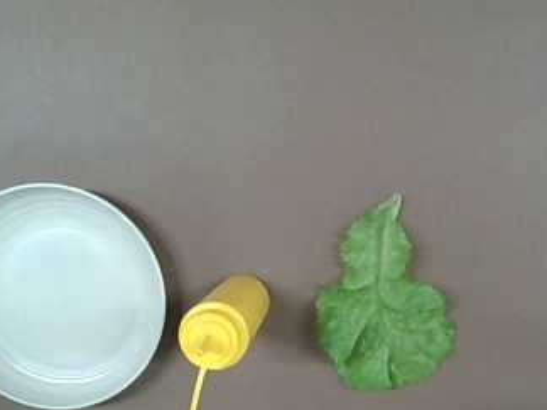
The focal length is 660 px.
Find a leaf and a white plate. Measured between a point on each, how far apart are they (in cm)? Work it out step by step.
Leaf: at (384, 323), depth ≈ 56.5 cm
White plate: at (51, 285), depth ≈ 57.8 cm
Difference across the image ≈ 29.6 cm
Depth difference = 57.8 - 56.5 = 1.3 cm
Straight-line distance = √(difference across the image² + depth difference²) = √(29.6² + 1.3²) = 29.6 cm
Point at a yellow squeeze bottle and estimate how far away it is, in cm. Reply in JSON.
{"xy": [220, 328], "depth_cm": 42.9}
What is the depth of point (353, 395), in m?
0.59
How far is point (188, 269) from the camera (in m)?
0.58
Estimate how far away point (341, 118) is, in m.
0.56
